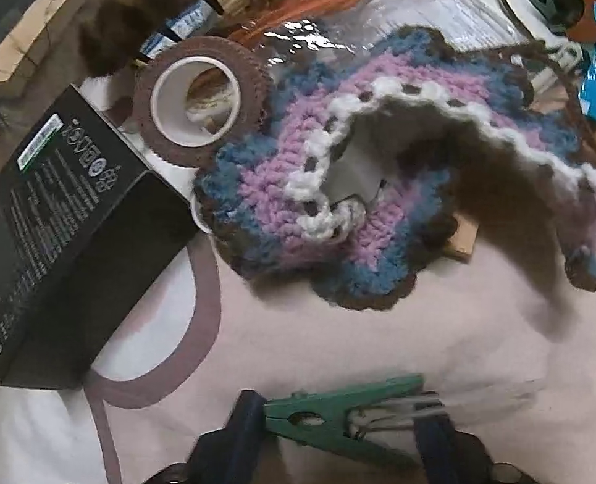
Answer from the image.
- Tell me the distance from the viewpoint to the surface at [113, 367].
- 13.7 cm
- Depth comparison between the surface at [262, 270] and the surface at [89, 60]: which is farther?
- the surface at [89, 60]
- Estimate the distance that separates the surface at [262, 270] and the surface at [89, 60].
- 12.2 cm
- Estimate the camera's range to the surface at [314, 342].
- 11.8 cm
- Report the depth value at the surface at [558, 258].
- 10.3 cm
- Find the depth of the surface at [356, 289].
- 11.5 cm
